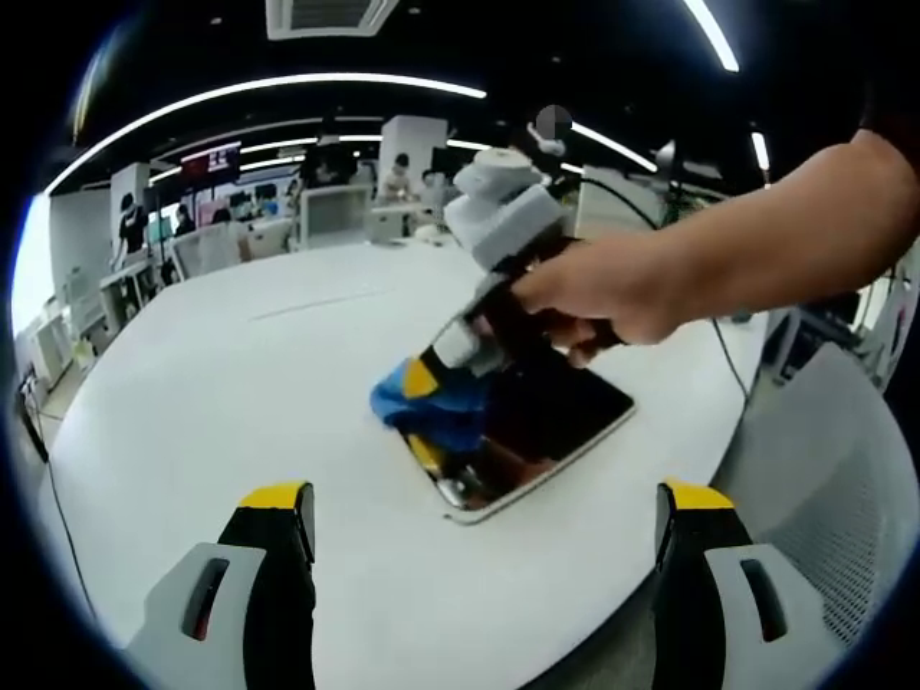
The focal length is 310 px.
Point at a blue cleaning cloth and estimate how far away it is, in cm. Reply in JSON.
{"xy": [449, 417], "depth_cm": 25.4}
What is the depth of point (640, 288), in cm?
14.5
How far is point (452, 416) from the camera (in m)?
0.25
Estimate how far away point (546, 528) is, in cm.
18.2
